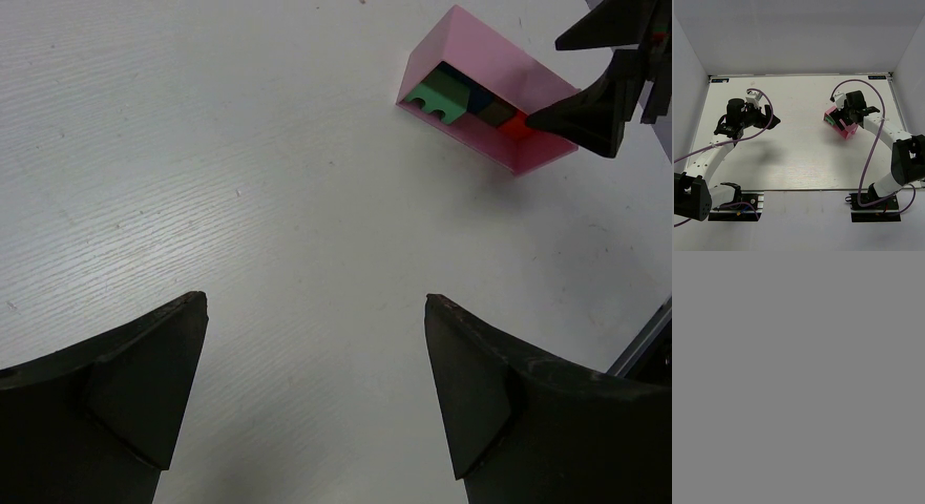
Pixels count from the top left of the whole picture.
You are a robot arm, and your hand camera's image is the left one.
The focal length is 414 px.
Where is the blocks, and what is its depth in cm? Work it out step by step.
Position in the image: (462, 103)
Edge pixels: (419, 84), (466, 111)
Size in the image = sqrt((466 - 419)**2 + (111 - 84)**2) = 54 px
Real size ~ 5.4 cm
Depth = focal length * real size / size in the image = 414 * 5.4 / 54 = 41.4 cm
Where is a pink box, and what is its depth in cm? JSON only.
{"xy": [499, 63], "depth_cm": 37.4}
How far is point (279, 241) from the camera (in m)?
0.333
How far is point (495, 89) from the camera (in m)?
0.367
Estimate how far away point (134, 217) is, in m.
0.292
